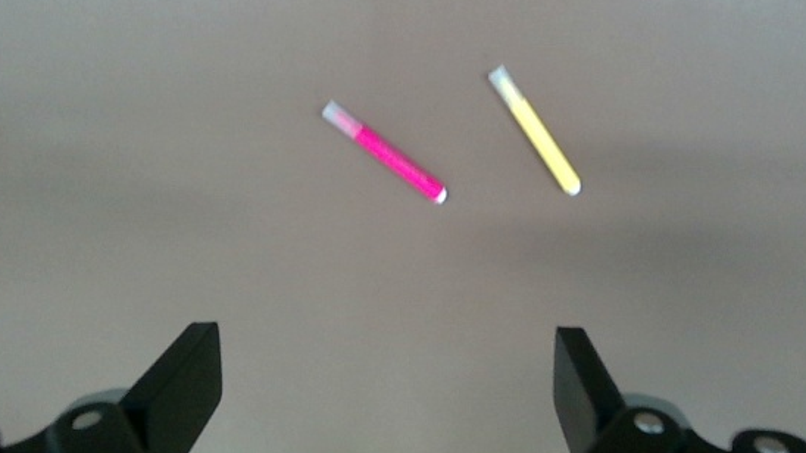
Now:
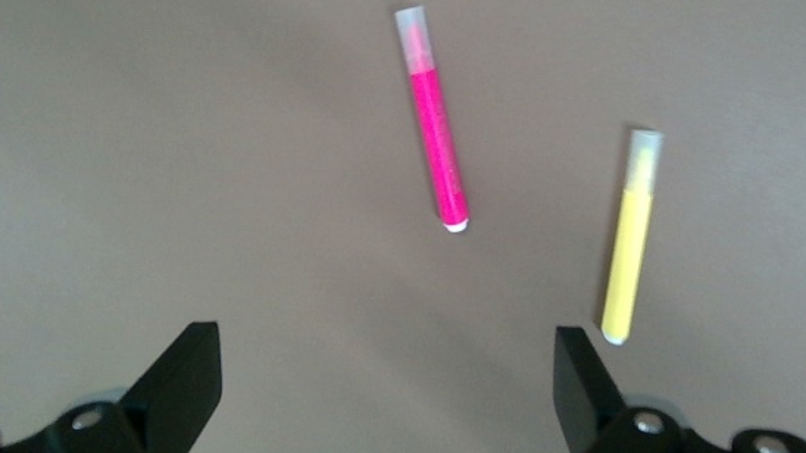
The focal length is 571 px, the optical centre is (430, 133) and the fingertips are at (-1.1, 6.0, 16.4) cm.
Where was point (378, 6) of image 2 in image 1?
[311, 117]
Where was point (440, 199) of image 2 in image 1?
[420, 189]
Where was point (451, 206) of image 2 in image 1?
[428, 188]
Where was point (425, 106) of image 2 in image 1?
[374, 148]
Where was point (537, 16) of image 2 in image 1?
[393, 60]
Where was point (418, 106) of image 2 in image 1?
[370, 151]
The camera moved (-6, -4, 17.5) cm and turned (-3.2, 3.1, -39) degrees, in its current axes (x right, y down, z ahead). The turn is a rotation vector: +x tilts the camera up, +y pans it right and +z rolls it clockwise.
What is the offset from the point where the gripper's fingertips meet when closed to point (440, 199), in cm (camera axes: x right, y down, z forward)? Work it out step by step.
Match in image 1: (420, 189)
Lens distortion: small
With the camera's turn undone = (420, 189) rotated by (3.2, -3.1, 39) degrees = (369, 131)
Parallax in x = 369 - 440 = -71 px
Pixels from centre = 369 - 430 = -61 px
Depth = (focal length × move right - pixels from centre × move ahead) / parallax = (571 × (-6) - (-61) × 17.5) / (-71) = (-3426 - (-1067.5)) / (-71) = -2358.5 / (-71) = 33.2 cm
Right of the camera = (x - centre x) × depth / focal length = (440 - 430) × 33.2 / 571 = 0.6 cm
Down from the camera = (y - centre y) × depth / focal length = (199 - 133) × 33.2 / 571 = 3.8 cm
Offset = (right, down, depth) - fingertips = (0.6, 3.8, 33.2) - (-1.1, 6.0, 16.4) = (1.7, -2.2, 16.8) cm
Between the fingers? no
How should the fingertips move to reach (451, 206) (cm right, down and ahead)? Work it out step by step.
Match in image 1: (428, 188)
Lens distortion: small
With the camera's turn undone = (428, 188) rotated by (3.2, -3.1, 39) degrees = (376, 135)
Parallax in x = 376 - 451 = -75 px
Pixels from centre = 376 - 430 = -54 px
Depth = (focal length × move right - pixels from centre × move ahead) / parallax = (571 × (-6) - (-54) × 17.5) / (-75) = (-3426 - (-945)) / (-75) = -2481 / (-75) = 33.1 cm
Right of the camera = (x - centre x) × depth / focal length = (451 - 430) × 33.1 / 571 = 1.2 cm
Down from the camera = (y - centre y) × depth / focal length = (206 - 133) × 33.1 / 571 = 4.2 cm
Offset = (right, down, depth) - fingertips = (1.2, 4.2, 33.1) - (-1.1, 6.0, 16.4) = (2.3, -1.8, 16.7) cm
Between the fingers? no
